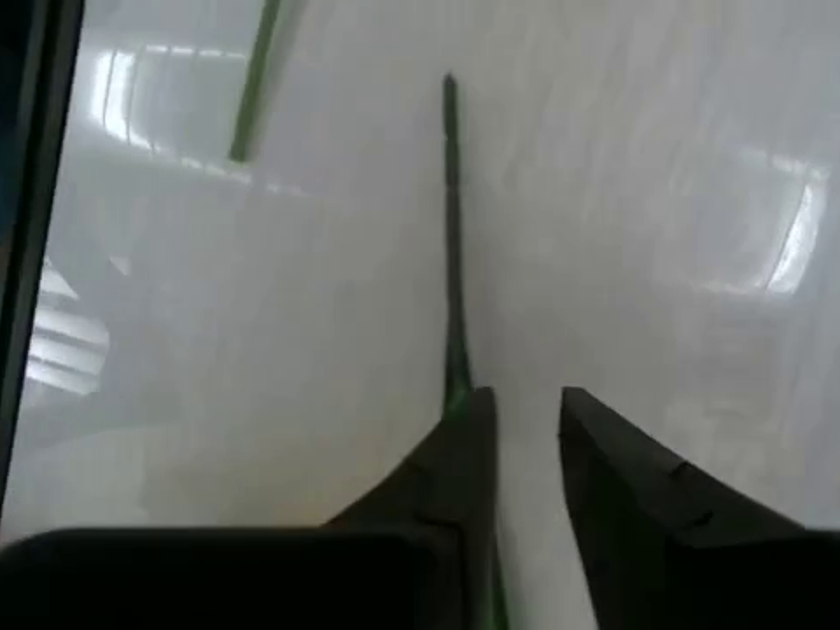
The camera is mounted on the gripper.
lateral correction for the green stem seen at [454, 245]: left
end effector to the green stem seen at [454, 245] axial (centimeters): 8
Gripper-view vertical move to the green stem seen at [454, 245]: up
